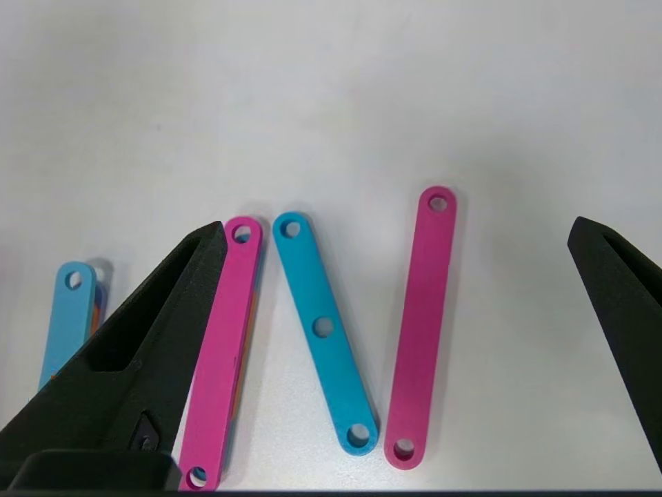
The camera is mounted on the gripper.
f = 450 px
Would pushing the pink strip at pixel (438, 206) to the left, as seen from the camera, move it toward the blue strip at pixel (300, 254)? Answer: Yes.
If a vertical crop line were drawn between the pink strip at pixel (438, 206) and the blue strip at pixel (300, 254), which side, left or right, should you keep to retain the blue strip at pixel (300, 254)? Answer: Left.
